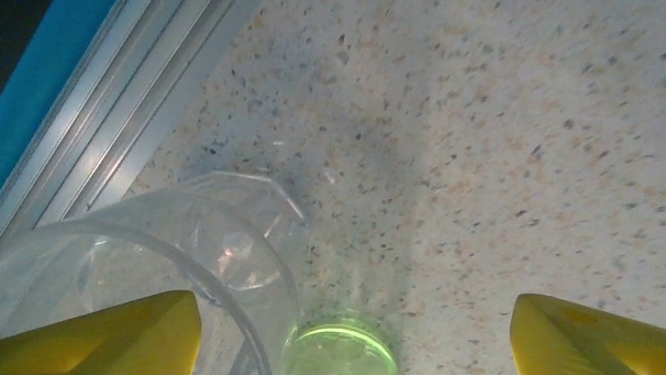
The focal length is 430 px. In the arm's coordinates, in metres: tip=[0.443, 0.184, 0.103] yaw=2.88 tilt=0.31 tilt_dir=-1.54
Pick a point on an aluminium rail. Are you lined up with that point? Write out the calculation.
Aluminium rail: pixel (162, 40)
Where the gripper would land: (374, 203)
Error right in the picture ≈ -0.092 m
Error up in the picture ≈ 0.069 m
Picture right, in the arm's axes = (cos(yaw), sin(yaw)) = (cos(2.88), sin(2.88)) = (-0.966, 0.259)
Picture up, in the arm's axes = (-sin(yaw), cos(yaw)) = (-0.259, -0.966)
Move = error right × picture right + error up × picture up = -0.092 × (-0.966, 0.259) + 0.069 × (-0.259, -0.966) = (0.071, -0.090) m
Goal = tip + move = (0.443, 0.184) + (0.071, -0.090) = (0.514, 0.094) m
Length of the move = √(0.071² + (-0.090)²) = 0.115 m
Lined up (within 0.02 m)? 0.115 ≥ 0.02, so no
